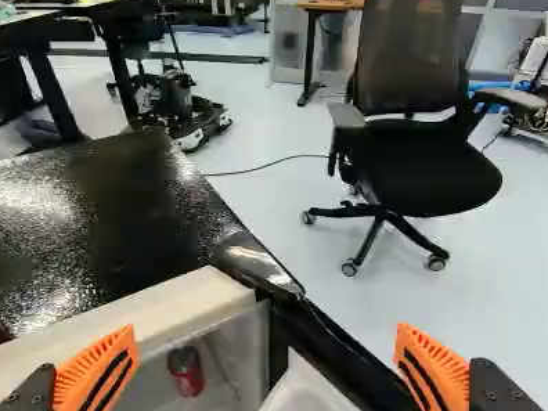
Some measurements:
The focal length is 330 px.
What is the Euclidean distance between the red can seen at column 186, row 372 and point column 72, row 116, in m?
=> I get 2.03 meters.
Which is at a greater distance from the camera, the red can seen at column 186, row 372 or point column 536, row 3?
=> Point column 536, row 3 is further away.
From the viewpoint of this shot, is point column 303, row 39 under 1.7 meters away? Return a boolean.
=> False
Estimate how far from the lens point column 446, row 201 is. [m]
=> Looks like 1.09 meters.
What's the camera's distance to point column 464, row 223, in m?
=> Depth: 1.68 meters.
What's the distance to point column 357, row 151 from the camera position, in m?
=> That's 1.27 meters.
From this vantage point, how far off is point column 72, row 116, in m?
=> That's 2.05 meters.
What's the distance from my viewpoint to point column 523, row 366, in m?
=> It's about 1.03 meters away.
